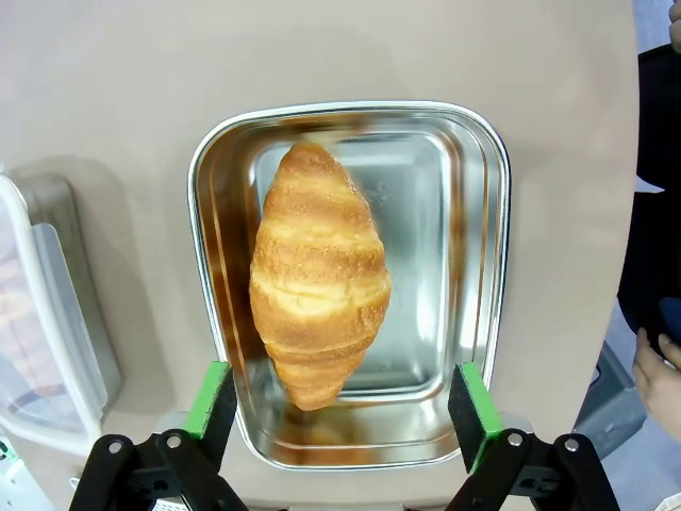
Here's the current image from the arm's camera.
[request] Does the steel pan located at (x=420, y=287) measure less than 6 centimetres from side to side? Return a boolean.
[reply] False
